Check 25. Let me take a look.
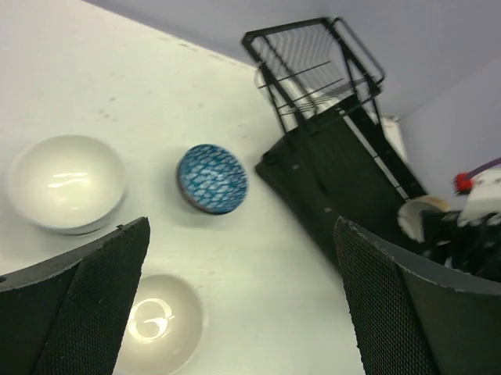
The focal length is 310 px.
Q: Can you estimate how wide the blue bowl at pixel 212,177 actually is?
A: Around 118mm, I'd say.
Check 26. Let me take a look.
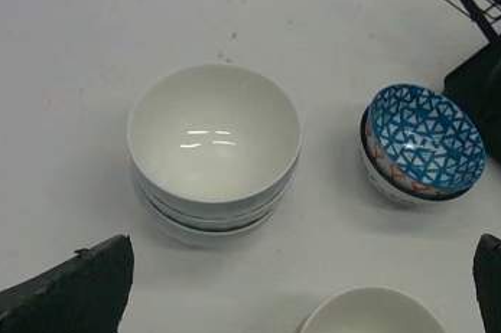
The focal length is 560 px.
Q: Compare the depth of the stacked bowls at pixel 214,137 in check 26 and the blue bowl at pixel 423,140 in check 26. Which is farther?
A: the blue bowl
